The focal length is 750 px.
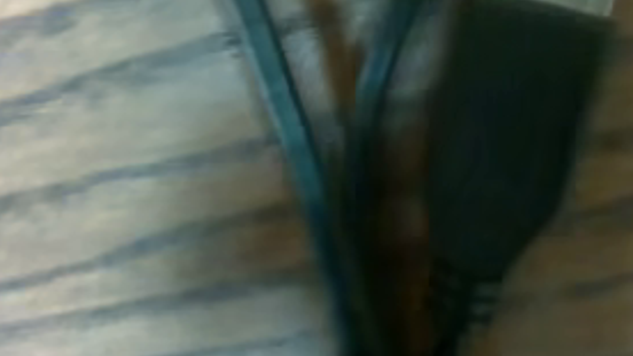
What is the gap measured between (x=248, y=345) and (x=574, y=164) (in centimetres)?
4.8

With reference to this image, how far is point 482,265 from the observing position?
8.4cm

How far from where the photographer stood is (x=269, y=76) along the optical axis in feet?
0.285

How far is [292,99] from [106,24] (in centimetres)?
2.3

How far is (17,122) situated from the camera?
3.75 inches

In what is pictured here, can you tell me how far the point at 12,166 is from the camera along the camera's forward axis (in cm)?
9.8

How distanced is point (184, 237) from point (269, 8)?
3.1 cm

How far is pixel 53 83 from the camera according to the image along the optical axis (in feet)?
0.304

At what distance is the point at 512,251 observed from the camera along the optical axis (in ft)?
0.272

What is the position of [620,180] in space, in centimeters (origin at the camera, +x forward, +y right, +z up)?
(8.3, 3.5, 0.0)

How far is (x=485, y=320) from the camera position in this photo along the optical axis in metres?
0.092

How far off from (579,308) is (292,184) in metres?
0.039

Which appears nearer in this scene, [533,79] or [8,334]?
[533,79]

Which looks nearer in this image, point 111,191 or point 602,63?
point 602,63

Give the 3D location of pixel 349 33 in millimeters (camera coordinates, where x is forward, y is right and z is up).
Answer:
(83, 4, 16)

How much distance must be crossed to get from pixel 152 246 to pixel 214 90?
0.89 inches

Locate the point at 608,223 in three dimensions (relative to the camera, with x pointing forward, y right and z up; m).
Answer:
(0.085, 0.035, -0.006)

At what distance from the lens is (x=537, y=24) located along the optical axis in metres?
0.074

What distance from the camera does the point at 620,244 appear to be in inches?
3.38

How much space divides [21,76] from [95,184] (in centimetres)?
1.5

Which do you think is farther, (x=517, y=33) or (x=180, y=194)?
(x=180, y=194)
